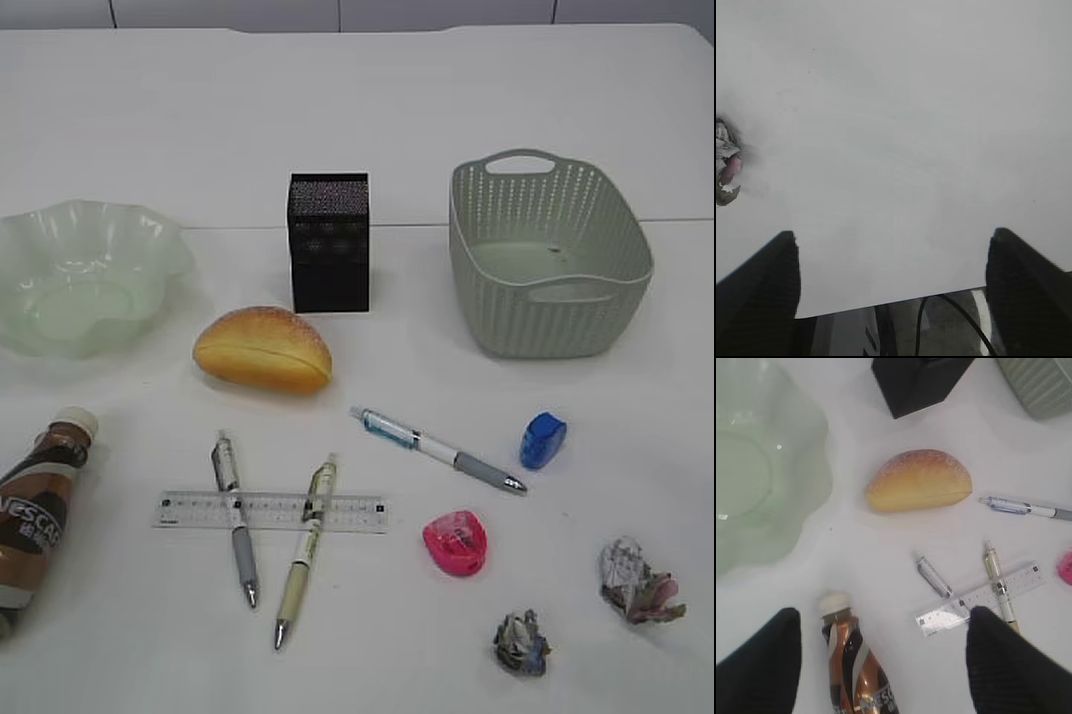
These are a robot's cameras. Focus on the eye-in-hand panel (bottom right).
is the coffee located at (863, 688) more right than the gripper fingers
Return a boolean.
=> false
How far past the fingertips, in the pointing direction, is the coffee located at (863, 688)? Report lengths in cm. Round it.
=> 17 centimeters
